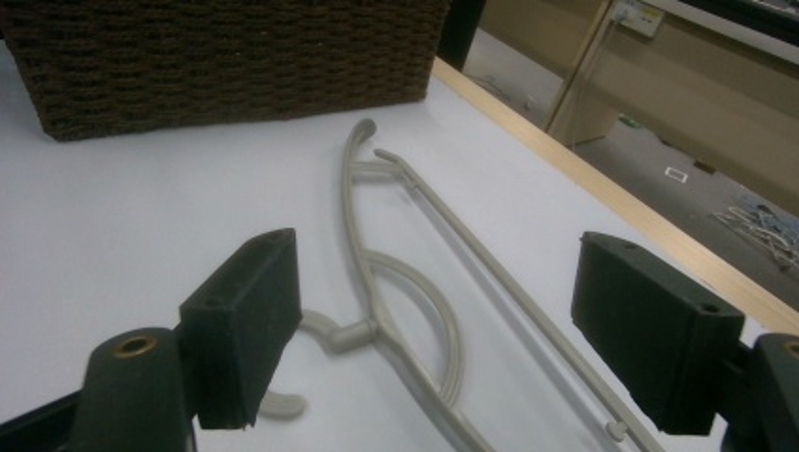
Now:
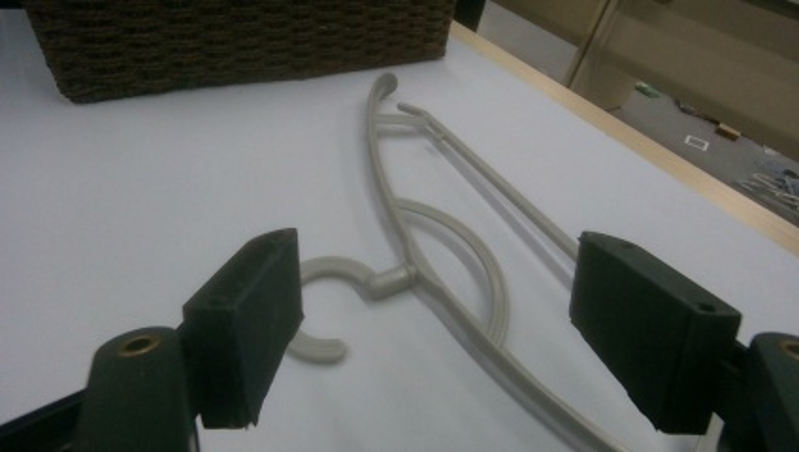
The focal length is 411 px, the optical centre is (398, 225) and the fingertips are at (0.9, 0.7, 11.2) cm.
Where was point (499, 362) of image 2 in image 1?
[452, 422]
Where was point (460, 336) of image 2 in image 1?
[417, 393]
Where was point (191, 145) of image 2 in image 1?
[169, 188]
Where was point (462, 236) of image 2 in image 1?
[425, 290]
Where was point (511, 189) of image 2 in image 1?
[477, 242]
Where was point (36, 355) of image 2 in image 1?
out of view
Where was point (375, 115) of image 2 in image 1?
[352, 162]
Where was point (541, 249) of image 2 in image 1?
[504, 305]
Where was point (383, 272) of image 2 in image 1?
[346, 325]
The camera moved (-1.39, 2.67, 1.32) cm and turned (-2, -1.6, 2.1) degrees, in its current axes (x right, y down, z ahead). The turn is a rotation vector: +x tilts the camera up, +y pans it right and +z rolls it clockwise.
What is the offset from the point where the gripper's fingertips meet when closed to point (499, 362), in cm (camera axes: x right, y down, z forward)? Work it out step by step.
In image 1: (452, 422)
Lens distortion: small
Corrected for the turn = (452, 422) rotated by (2, 1.6, -2.1) degrees = (470, 403)
Shift in y = 403 - 362 = 41 px
Pixels from centre = 403 - 225 = 178 px
Depth = (focal length * move down - pixels from centre * move ahead) / shift = (411 * 2.67 - 178 * 1.32) / 41 = (1097.37 - 234.96) / 41 = 862.41 / 41 = 21.0 cm
Right of the camera = (x - centre x) * depth / focal length = (499 - 398) * 21.0 / 411 = 5.2 cm
Down from the camera = (y - centre y) * depth / focal length = (362 - 225) * 21.0 / 411 = 7.0 cm
From the fingertips = (right, down, depth) - fingertips = (5.2, 7.0, 21.0) - (0.9, 0.7, 11.2) = (4.3, 6.3, 9.8) cm
Would the fingertips close on that exact spot? no
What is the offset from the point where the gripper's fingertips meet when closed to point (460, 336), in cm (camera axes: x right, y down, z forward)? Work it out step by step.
In image 1: (417, 393)
Lens distortion: small
Corrected for the turn = (417, 393) rotated by (2, 1.6, -2.1) degrees = (434, 376)
Shift in y = 376 - 336 = 40 px
Pixels from centre = 376 - 225 = 151 px
Depth = (focal length * move down - pixels from centre * move ahead) / shift = (411 * 2.67 - 151 * 1.32) / 40 = (1097.37 - 199.32) / 40 = 898.05 / 40 = 22.5 cm
Right of the camera = (x - centre x) * depth / focal length = (460 - 398) * 22.5 / 411 = 3.4 cm
Down from the camera = (y - centre y) * depth / focal length = (336 - 225) * 22.5 / 411 = 6.1 cm
From the fingertips = (right, down, depth) - fingertips = (3.4, 6.1, 22.5) - (0.9, 0.7, 11.2) = (2.5, 5.4, 11.3) cm
Would the fingertips close on that exact spot? no
